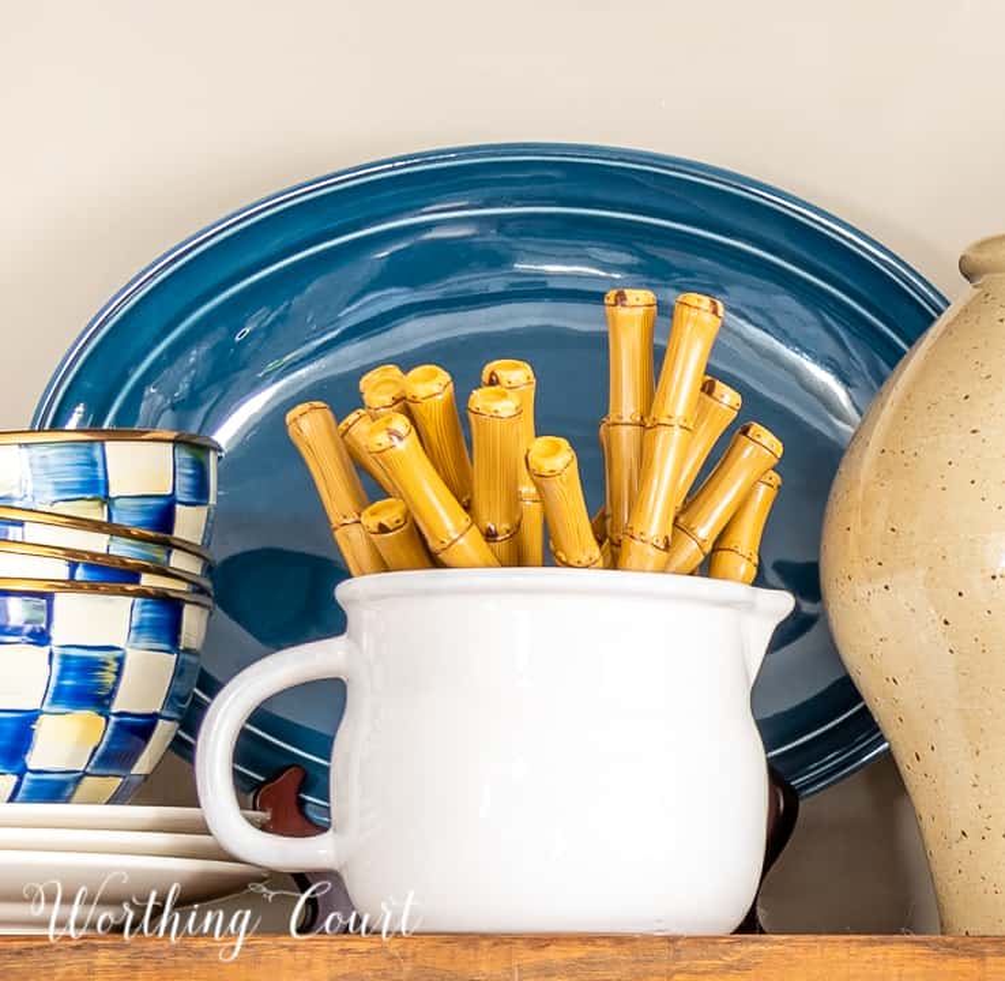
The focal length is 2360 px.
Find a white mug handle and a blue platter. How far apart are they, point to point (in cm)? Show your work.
White mug handle: at (225, 743), depth ≈ 70.4 cm
Blue platter: at (463, 315), depth ≈ 87.7 cm
Offset across the image ≈ 15.6 cm
Depth offset = 87.7 − 70.4 = 17.3 cm
Total distance = √(offset across the image² + depth offset²) = √(15.6² + 17.3²) = 23.3 cm
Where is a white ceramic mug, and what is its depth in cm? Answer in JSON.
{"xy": [527, 748], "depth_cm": 67.6}
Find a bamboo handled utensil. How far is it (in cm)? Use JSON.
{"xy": [670, 432], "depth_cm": 71.7}
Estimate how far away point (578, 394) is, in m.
0.869
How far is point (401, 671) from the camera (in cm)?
69.5
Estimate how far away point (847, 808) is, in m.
0.881
